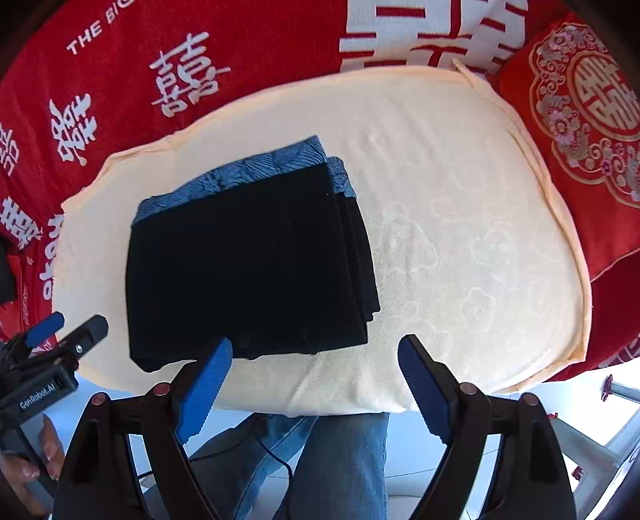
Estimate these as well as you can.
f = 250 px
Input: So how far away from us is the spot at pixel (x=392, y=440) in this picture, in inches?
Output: 26.1 inches
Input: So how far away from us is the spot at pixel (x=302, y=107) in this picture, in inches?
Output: 12.9 inches
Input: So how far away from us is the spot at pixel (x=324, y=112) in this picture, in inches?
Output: 12.5 inches
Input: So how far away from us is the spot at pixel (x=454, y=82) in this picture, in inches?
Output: 11.7 inches
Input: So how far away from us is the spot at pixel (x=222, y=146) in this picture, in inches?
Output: 13.7 inches
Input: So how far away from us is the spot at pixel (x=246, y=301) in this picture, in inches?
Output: 7.7 inches
